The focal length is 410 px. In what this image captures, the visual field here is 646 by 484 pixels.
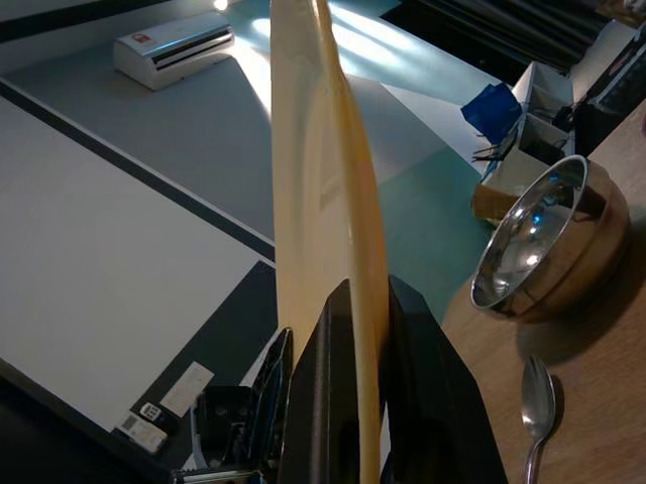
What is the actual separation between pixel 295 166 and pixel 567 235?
23.7cm

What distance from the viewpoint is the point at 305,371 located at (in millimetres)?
71

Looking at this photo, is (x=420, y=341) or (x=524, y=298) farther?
(x=524, y=298)

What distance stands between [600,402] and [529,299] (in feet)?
0.286

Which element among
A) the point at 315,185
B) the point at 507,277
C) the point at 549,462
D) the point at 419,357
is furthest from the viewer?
the point at 507,277

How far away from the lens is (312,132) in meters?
0.168

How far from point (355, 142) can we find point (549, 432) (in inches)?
13.25

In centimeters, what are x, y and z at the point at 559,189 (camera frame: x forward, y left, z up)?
(40.9, -23.8, 4.7)

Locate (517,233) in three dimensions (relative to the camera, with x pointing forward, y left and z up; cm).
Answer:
(44.3, -21.2, 0.2)

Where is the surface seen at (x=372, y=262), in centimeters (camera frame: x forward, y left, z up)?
(7.5, -0.9, -0.5)

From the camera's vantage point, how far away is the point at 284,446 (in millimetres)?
63

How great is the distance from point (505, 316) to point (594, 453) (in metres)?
0.124

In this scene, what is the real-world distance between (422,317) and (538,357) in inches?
14.04

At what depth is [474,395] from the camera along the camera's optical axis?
0.068 meters

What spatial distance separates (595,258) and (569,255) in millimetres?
21

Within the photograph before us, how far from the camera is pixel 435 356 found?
0.236ft

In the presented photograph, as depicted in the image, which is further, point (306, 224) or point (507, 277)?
point (507, 277)

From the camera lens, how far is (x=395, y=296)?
0.085 m

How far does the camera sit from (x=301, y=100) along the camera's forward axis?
17.3 centimetres

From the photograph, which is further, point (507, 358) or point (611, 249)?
point (507, 358)

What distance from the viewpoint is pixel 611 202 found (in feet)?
1.039

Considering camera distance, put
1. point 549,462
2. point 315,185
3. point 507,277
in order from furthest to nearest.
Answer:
1. point 507,277
2. point 549,462
3. point 315,185

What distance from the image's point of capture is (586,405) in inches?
11.75
